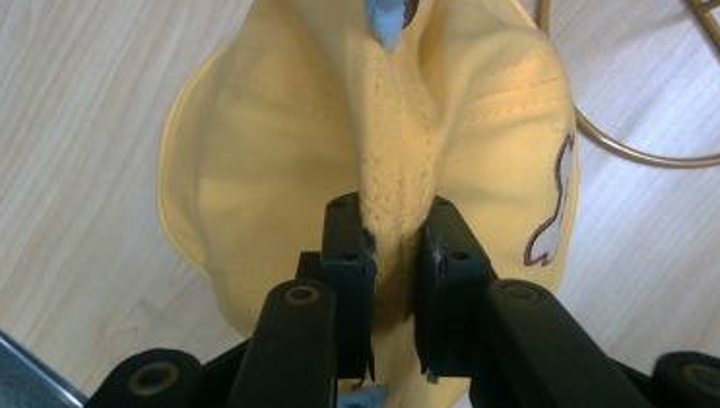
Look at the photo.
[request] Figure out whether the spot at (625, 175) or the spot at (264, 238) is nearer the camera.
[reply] The spot at (264, 238), it seems.
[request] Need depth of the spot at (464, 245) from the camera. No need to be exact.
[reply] I'd estimate 8 centimeters.
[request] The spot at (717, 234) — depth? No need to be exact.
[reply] About 24 centimeters.
